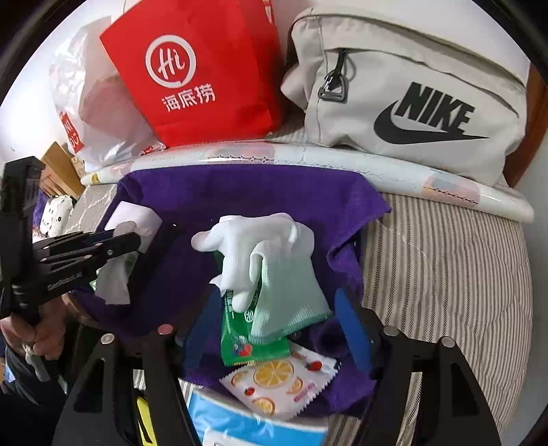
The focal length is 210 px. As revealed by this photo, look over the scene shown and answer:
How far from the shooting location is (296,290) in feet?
0.492

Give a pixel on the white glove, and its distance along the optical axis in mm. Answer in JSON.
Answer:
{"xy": [260, 254], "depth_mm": 135}

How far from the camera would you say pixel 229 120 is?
0.260 meters

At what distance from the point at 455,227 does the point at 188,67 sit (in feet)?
1.229

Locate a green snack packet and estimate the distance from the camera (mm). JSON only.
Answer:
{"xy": [240, 340], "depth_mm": 150}

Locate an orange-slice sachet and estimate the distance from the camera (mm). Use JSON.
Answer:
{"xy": [277, 381], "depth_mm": 113}

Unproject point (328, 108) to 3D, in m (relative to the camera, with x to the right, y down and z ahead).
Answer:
(0.054, -0.134, 0.194)

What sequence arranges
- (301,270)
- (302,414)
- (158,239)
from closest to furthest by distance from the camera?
(302,414) < (301,270) < (158,239)

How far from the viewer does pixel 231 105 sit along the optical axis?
23.7 cm

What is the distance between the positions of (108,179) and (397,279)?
495mm

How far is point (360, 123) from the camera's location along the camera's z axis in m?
0.188

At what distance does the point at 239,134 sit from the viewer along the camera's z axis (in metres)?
0.280

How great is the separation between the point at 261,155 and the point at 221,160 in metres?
0.048

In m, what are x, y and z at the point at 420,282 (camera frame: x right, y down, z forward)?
(0.135, 0.046, 0.164)

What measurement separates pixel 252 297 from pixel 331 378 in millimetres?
79

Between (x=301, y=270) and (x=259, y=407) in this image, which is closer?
(x=259, y=407)

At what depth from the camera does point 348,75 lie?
163mm

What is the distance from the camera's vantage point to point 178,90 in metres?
0.220

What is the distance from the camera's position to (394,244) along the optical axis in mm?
187

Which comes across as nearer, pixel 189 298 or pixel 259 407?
pixel 259 407
